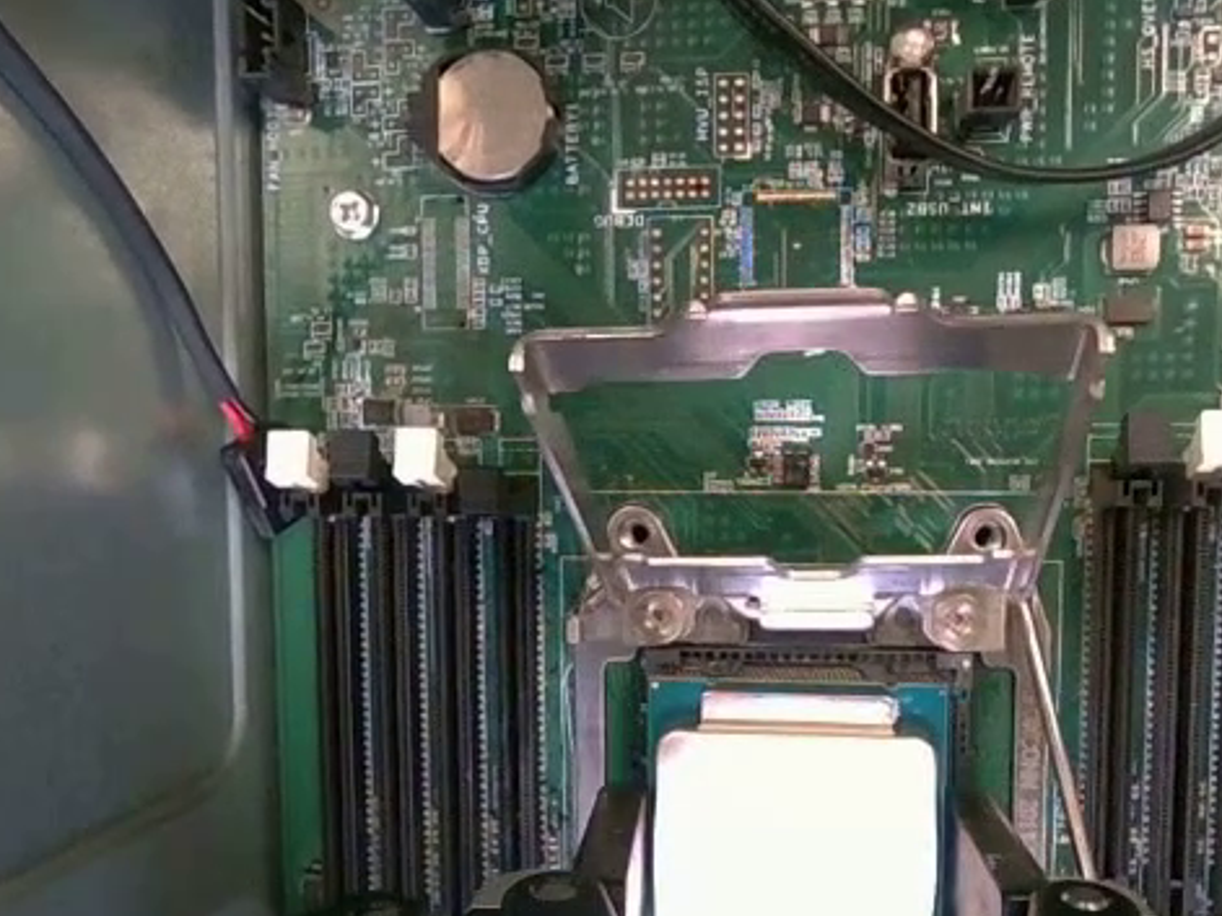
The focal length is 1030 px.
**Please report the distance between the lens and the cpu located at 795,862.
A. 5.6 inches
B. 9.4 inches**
A. 5.6 inches

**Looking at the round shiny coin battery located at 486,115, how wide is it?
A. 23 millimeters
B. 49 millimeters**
A. 23 millimeters

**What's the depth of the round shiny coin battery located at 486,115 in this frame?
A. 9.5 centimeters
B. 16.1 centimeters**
B. 16.1 centimeters

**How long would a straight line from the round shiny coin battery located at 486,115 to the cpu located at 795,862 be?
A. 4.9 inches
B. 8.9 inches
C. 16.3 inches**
A. 4.9 inches

